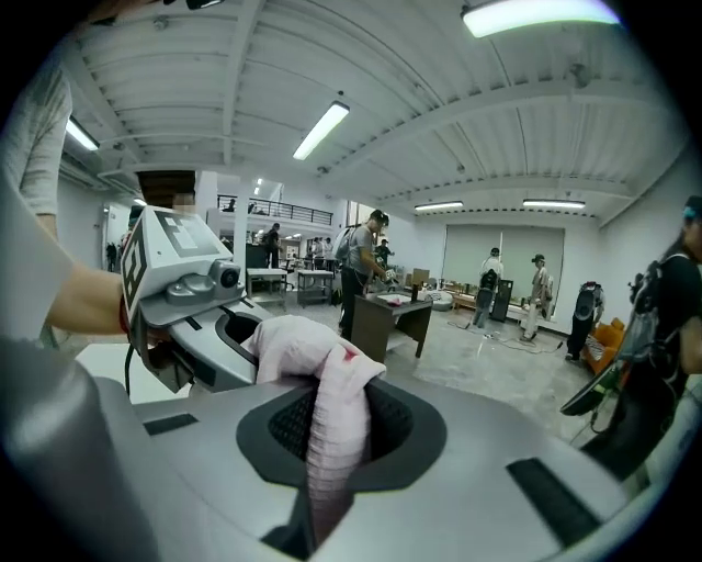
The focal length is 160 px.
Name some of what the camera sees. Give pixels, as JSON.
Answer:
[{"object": "cloth", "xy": [329, 422]}]

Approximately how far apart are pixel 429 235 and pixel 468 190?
209.1cm

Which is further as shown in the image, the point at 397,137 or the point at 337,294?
the point at 337,294

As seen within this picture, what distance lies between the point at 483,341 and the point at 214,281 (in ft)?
11.373

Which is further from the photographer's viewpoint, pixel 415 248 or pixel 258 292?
pixel 415 248

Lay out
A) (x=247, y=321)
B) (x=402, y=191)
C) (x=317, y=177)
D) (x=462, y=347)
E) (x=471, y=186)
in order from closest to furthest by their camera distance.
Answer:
(x=247, y=321), (x=462, y=347), (x=471, y=186), (x=317, y=177), (x=402, y=191)

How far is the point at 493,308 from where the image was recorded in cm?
352.6

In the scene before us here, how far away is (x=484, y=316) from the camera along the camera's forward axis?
2.927m

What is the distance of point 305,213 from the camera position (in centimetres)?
497.1

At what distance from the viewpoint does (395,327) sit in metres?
2.177

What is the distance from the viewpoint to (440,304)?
409.0 cm

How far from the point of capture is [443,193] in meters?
3.054

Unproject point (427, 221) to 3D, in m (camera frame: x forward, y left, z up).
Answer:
(4.610, -2.494, 1.980)

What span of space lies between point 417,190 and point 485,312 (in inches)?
125.20

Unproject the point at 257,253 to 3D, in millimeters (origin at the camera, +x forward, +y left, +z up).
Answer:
(3237, 1893, 689)

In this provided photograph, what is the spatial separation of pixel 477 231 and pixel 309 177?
15.253 feet

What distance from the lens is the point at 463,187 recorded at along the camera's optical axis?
2.668 metres

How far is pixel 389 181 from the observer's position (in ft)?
10.707
